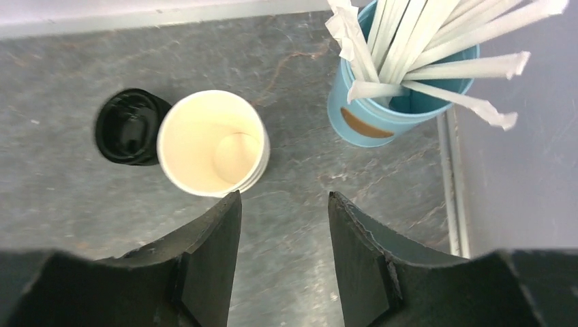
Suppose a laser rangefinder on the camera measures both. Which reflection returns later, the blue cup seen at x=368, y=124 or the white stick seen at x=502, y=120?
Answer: the blue cup
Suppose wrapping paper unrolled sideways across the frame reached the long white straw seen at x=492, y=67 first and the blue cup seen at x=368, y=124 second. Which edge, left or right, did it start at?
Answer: right
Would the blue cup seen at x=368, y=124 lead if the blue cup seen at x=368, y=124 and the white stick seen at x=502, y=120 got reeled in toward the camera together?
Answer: no
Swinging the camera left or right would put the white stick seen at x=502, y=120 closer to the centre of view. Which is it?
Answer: right
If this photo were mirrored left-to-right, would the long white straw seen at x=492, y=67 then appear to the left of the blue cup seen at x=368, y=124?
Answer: yes
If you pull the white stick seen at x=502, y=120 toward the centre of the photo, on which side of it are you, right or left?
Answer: left
